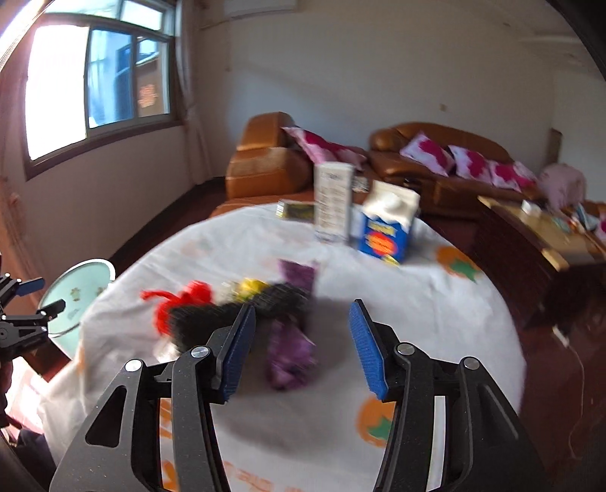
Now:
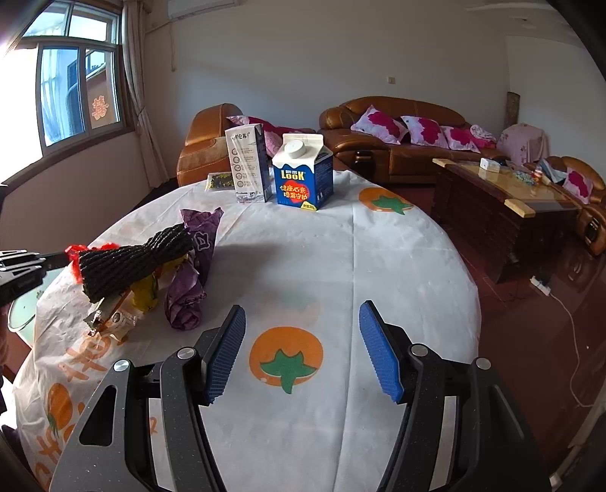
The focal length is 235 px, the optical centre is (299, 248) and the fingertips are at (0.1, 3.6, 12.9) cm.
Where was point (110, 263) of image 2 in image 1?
[209, 318]
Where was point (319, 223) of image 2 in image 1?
[404, 283]
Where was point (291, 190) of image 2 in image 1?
[376, 241]
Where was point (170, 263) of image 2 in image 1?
[270, 319]
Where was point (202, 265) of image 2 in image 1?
[302, 324]
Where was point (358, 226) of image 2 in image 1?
[439, 292]
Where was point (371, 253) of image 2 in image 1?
[452, 325]
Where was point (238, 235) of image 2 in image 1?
[328, 286]
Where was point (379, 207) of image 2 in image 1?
[455, 271]
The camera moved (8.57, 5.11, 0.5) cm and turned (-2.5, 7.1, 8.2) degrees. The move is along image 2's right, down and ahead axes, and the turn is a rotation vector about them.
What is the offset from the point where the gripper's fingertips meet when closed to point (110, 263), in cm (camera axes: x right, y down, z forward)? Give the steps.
In image 1: (209, 318)
Lens distortion: too large to triangulate
Estimated depth ~ 15.3 cm
Right of the camera ~ -16.4 cm
Down from the camera ~ 1.3 cm
Offset = (right, down, depth) - fingertips = (-16.4, 1.3, 15.3) - (0.1, 3.6, 12.9) = (-16.5, -2.3, 2.4) cm
Between the fingers? no
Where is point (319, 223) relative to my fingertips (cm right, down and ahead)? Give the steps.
In image 1: (404, 283)
Lens distortion: too large to triangulate
Estimated depth ~ 31.4 cm
Right of the camera = (x - centre x) * depth / focal length = (319 - 299) * 31.4 / 235 = 2.7 cm
Down from the camera = (y - centre y) * depth / focal length = (223 - 248) * 31.4 / 235 = -3.3 cm
Offset = (right, down, depth) - fingertips = (2.7, -3.3, 31.4) - (0.1, 3.6, 12.9) = (2.6, -6.9, 18.5) cm
Between the fingers? no
